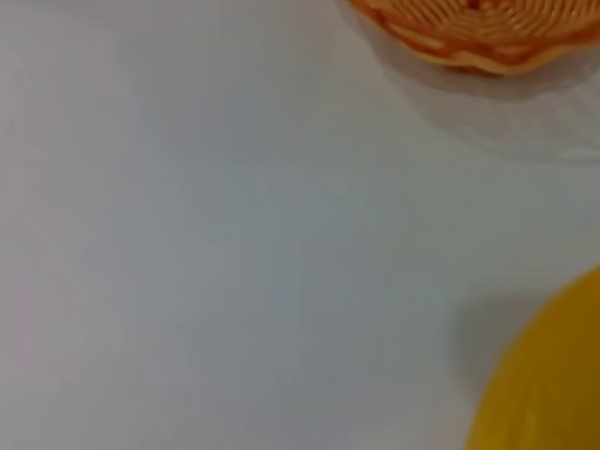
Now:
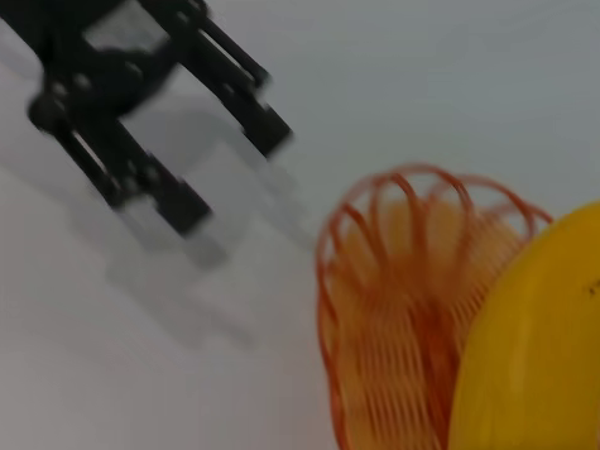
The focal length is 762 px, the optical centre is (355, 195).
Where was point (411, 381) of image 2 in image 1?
out of view
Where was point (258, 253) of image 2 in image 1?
out of view
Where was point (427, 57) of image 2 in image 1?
out of view
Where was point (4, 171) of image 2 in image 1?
out of view
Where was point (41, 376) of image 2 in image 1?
[28, 35]
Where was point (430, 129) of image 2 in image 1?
out of view
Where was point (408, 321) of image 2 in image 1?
out of view
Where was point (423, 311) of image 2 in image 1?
out of view
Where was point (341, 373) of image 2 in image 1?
out of view
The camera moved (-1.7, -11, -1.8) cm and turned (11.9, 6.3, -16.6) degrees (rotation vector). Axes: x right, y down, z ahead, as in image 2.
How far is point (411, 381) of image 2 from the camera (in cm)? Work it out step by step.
Same point in image 1: out of view, so can't triangulate
Depth by eye ≈ 33.0 cm
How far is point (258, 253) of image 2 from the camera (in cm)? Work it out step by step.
Same point in image 1: out of view, so can't triangulate
Depth by eye ≈ 36.2 cm
